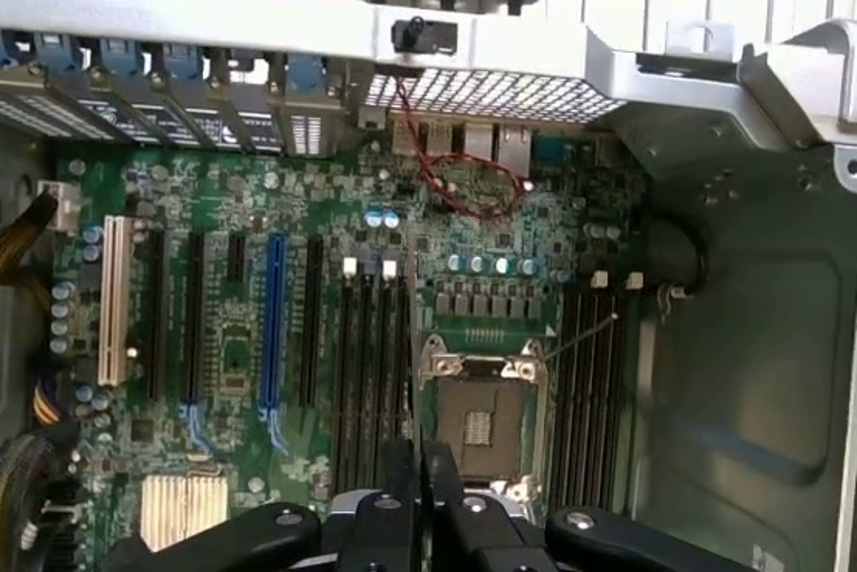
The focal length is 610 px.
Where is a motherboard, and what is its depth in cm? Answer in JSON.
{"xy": [248, 309], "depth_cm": 33.1}
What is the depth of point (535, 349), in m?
0.35
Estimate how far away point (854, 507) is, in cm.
20.3
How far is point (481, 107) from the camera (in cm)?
28.6
